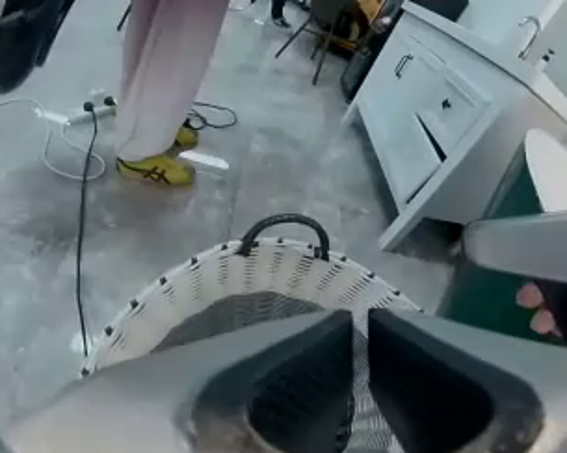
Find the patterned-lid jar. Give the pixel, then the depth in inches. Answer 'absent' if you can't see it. absent
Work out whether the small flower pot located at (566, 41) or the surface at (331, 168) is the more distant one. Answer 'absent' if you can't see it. absent
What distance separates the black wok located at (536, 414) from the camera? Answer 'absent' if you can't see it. absent
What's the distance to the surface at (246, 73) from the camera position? 60.6 in
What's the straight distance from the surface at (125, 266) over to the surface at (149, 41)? 20.3 in
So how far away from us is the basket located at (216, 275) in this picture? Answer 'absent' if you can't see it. 14.9 in
